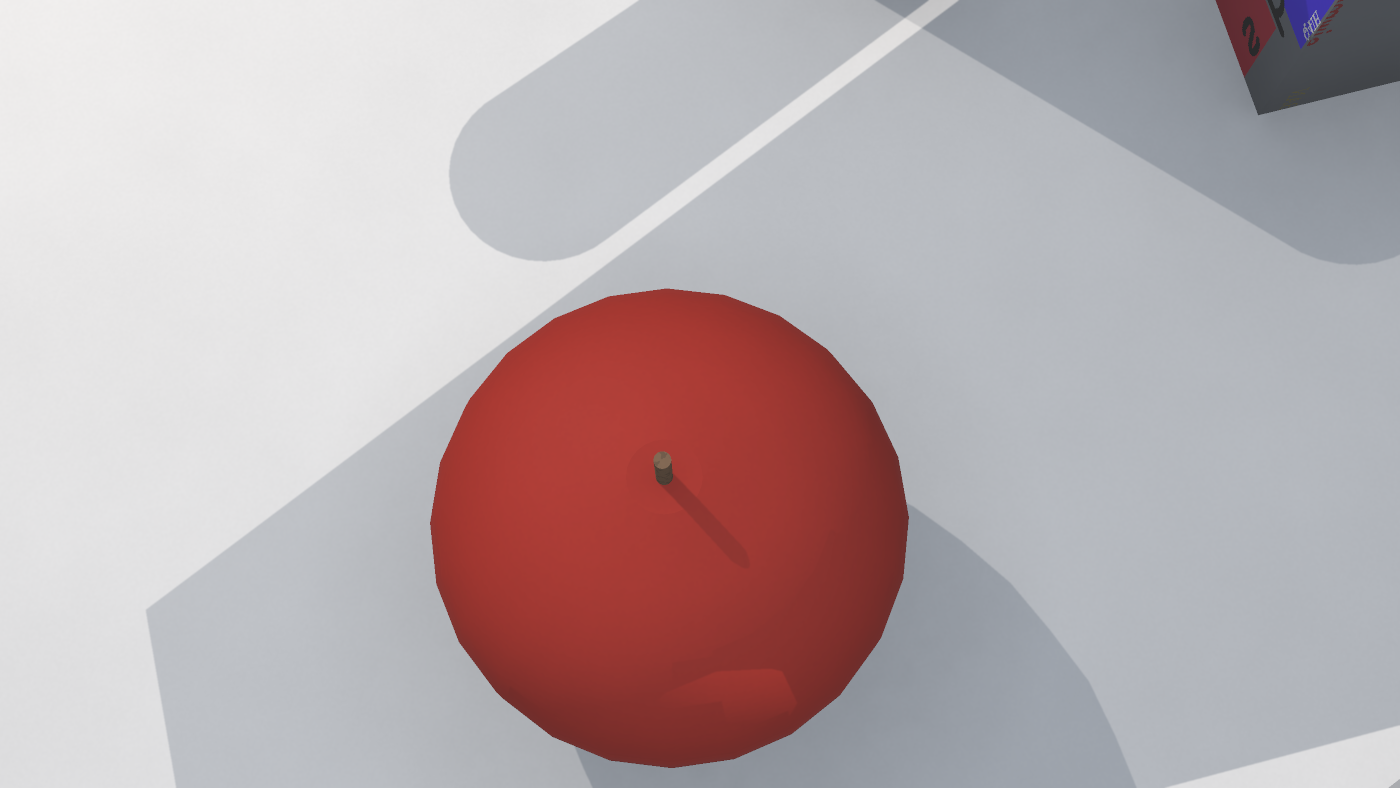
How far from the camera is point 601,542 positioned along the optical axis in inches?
10.13

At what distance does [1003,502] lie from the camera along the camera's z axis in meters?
0.330

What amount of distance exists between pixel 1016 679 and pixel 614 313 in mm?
104

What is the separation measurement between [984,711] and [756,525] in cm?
8.4

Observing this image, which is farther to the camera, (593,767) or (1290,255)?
(1290,255)

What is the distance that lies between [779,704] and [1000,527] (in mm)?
77

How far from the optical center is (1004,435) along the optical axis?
333mm

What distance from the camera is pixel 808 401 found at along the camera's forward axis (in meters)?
0.269

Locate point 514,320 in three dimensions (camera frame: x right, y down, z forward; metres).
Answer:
(-0.035, -0.014, 0.340)

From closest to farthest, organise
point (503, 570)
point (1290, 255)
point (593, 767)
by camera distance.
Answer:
point (503, 570), point (593, 767), point (1290, 255)

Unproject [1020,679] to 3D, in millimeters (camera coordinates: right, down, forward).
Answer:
(58, 51, 321)

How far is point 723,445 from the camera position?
0.854 feet

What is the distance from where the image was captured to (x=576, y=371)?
10.56 inches

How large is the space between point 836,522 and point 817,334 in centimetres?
8.0

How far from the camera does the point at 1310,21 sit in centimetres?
31.7

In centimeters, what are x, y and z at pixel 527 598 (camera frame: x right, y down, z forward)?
(-2.5, 3.0, 26.2)

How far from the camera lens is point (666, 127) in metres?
0.350

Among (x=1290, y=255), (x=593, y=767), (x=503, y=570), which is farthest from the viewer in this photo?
(x=1290, y=255)

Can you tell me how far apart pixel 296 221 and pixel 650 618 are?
0.430 feet

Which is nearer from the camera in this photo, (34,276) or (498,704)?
(498,704)

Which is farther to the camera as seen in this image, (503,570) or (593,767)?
(593,767)

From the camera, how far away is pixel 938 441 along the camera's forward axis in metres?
0.333

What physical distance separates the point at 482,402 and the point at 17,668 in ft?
0.365
